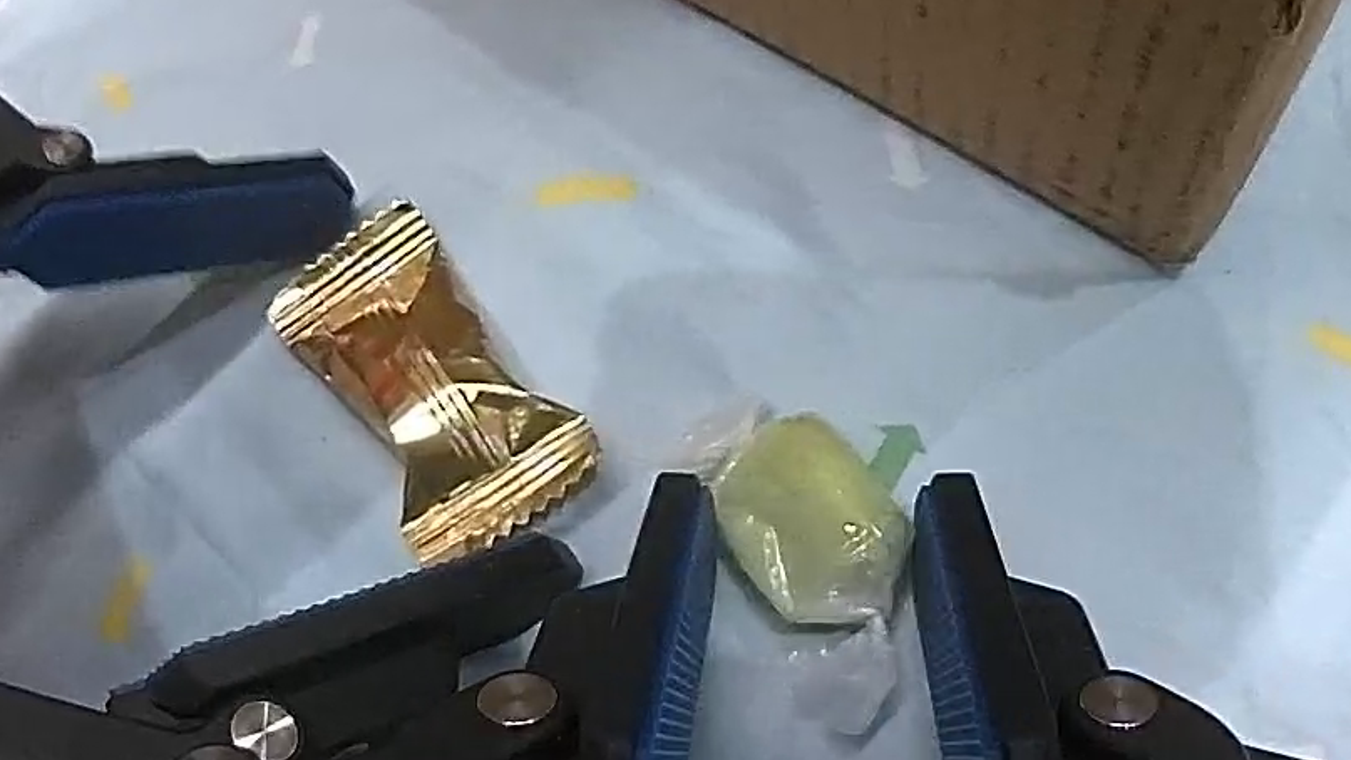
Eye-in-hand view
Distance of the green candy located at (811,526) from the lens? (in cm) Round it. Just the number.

12

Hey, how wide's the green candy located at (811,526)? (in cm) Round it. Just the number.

3

